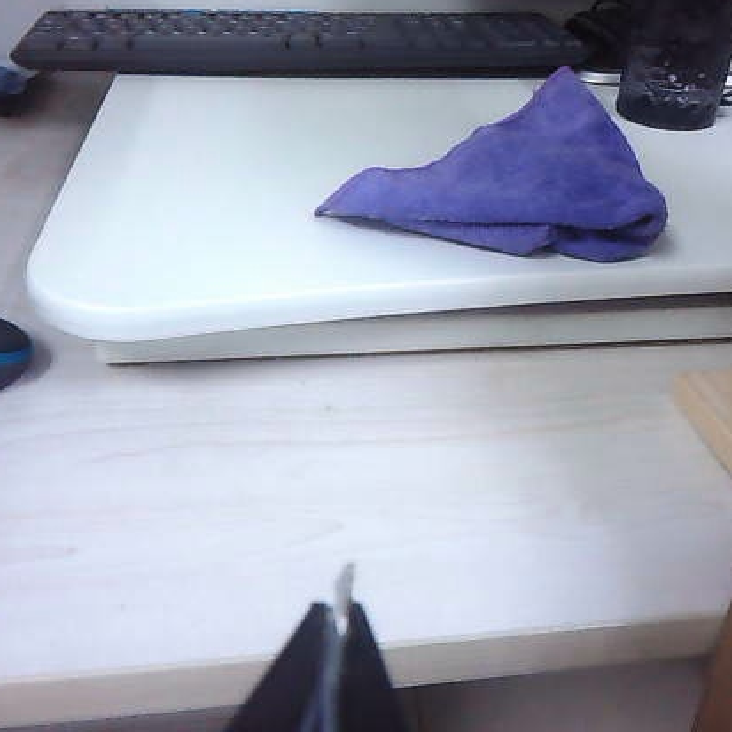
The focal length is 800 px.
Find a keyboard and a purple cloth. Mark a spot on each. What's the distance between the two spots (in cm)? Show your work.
Keyboard: at (117, 39), depth ≈ 63.9 cm
Purple cloth: at (543, 178), depth ≈ 39.9 cm
Gap in the image plane ≈ 33.4 cm
Depth gap = 63.9 − 39.9 = 24.0 cm
Distance = √(gap in the image plane² + depth gap²) = √(33.4² + 24.0²) = 41.1 cm
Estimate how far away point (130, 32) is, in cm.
65.7
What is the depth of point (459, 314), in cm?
39.5
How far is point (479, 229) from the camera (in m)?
0.391
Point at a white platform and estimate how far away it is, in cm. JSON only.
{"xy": [181, 236], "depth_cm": 39.1}
